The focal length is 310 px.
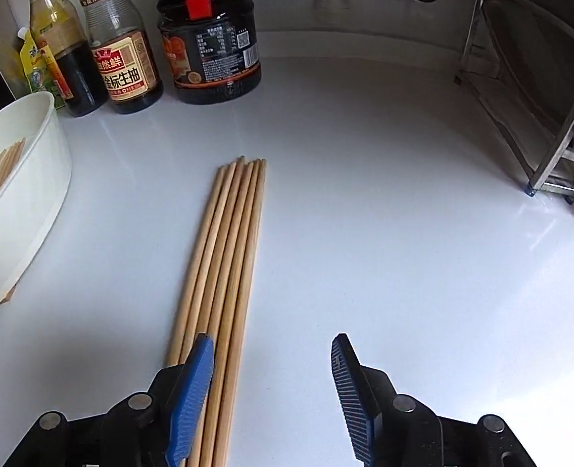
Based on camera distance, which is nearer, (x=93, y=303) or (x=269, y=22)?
(x=93, y=303)

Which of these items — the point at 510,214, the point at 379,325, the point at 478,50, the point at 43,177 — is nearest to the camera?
the point at 379,325

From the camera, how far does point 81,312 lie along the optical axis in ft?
0.595

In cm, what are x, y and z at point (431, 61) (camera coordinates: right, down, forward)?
(20.9, -25.4, 36.6)

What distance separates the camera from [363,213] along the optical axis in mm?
222

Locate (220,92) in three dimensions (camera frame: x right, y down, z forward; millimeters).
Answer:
(-69, -153, 305)

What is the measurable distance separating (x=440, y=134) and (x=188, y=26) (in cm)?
26.8

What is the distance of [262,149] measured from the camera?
0.266 m

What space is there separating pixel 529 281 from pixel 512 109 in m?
0.235

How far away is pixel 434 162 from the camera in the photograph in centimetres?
25.5

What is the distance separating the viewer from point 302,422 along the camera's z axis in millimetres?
143

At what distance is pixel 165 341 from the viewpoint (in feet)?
0.558

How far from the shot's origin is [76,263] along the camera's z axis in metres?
0.205

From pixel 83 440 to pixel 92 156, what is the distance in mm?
310

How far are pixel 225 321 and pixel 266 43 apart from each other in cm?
37.2

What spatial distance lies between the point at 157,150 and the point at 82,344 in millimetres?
189

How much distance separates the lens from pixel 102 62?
0.261 meters

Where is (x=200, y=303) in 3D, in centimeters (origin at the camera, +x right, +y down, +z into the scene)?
(-5.3, 4.2, 18.1)

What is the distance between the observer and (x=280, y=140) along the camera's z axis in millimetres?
272

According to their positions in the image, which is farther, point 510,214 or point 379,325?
point 510,214

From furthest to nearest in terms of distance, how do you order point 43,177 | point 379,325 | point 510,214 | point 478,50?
point 478,50 > point 510,214 > point 43,177 > point 379,325

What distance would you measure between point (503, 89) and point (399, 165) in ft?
0.839

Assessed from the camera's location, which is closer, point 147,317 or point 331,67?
point 147,317
